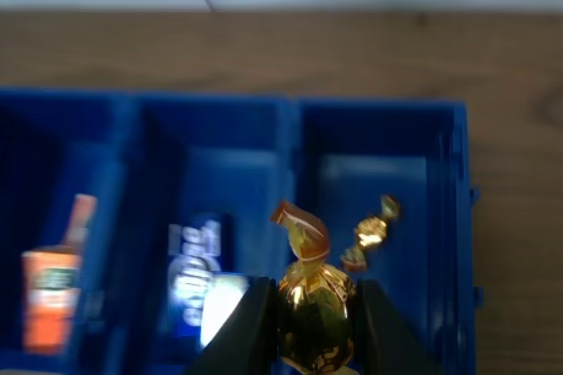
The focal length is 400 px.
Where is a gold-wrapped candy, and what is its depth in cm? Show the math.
Location: (317, 289)
Edge pixels: (278, 289), (353, 286)
Size in pixels = √((353 − 278)² + (289 − 286)²) = 75 px
Real size ≈ 1.7 cm
Depth = focal length × real size / size in pixels = 400 × 1.7 / 75 = 9.1 cm
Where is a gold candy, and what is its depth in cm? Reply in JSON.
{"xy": [371, 229], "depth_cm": 28.6}
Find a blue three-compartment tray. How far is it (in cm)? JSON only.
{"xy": [177, 156], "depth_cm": 29.6}
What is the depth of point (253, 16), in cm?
35.9
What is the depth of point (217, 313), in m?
0.210
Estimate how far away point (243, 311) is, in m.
0.074
